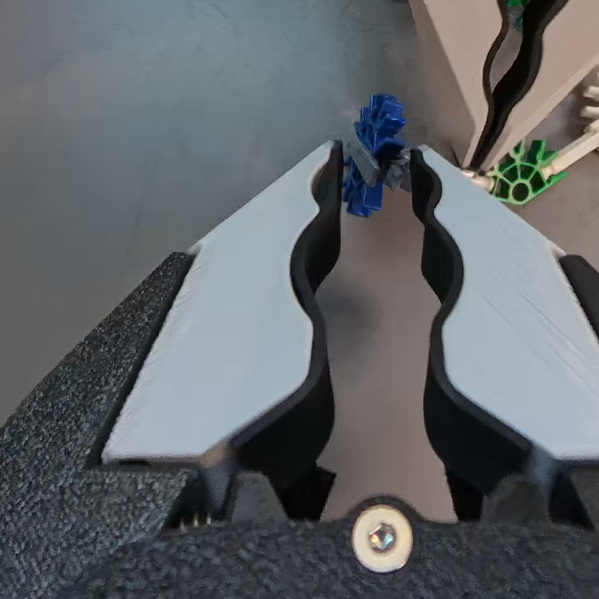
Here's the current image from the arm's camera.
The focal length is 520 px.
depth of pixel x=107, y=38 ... 17.9 centimeters
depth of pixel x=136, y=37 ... 17.8 centimeters
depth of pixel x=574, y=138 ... 16.8 centimeters
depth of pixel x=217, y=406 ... 7.5 centimeters
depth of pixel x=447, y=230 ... 9.8 centimeters
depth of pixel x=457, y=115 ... 13.4 centimeters
